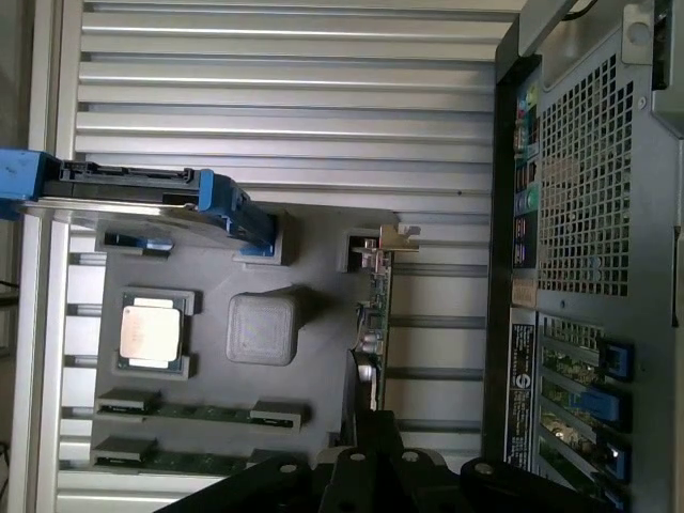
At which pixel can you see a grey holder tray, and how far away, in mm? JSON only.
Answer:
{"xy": [208, 389], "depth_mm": 312}

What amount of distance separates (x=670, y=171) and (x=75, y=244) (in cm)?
37.2

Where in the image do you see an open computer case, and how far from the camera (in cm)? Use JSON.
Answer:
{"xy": [584, 161], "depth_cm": 21.5}

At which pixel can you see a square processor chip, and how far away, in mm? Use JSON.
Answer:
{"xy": [148, 330], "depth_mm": 299}

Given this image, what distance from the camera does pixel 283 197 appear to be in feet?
1.064

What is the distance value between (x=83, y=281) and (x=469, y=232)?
0.984ft

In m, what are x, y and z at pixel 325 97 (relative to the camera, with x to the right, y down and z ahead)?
(-0.012, -0.127, 0.326)

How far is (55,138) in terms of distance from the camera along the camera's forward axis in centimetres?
33.5

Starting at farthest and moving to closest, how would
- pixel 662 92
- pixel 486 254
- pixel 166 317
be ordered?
pixel 486 254
pixel 166 317
pixel 662 92

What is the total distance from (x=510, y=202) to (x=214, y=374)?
25.1 centimetres

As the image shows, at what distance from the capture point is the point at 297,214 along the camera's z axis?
318 mm

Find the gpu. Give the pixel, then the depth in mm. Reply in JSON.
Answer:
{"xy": [375, 322], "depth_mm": 239}

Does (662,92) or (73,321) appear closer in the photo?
(662,92)

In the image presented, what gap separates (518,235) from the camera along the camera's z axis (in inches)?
11.50

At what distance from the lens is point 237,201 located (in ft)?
0.618

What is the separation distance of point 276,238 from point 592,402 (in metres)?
0.198

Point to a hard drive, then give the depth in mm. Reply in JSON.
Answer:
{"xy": [138, 198], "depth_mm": 166}

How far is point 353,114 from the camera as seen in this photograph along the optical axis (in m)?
0.325

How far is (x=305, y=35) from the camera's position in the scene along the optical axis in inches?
12.90

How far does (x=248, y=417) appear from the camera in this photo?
0.969 feet

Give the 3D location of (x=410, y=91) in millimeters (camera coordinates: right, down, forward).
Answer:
(54, -132, 325)

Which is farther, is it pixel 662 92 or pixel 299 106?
pixel 299 106
